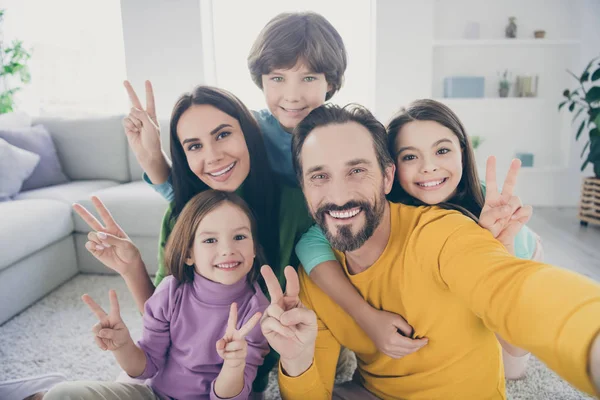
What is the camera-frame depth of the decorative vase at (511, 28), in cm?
404.3
